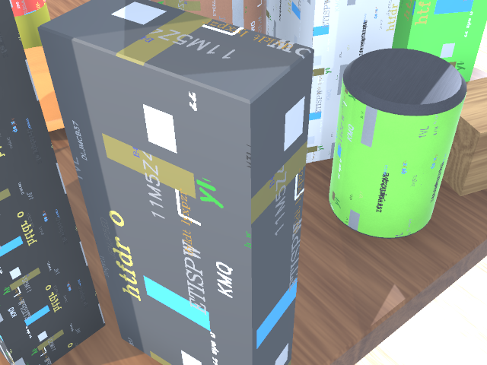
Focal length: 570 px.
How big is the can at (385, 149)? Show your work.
True size ≈ 12.6 cm
Opposite edges: (362, 233), (414, 49)
Size in pixels = √((414 - 362)² + (233 - 49)²) = 191 px
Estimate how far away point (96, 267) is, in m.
0.380
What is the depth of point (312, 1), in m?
0.373
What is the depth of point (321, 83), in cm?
41.0
